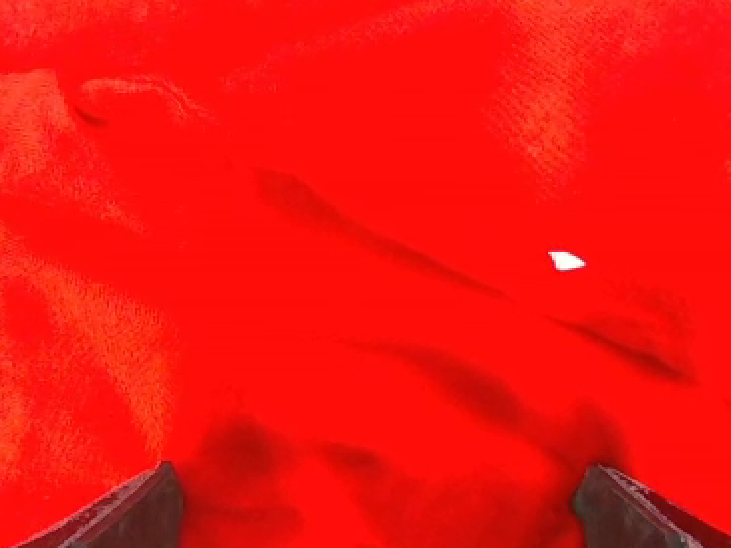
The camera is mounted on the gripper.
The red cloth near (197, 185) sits 6.6 centimetres from the gripper's fingertips.
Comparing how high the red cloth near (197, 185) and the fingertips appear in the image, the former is higher.
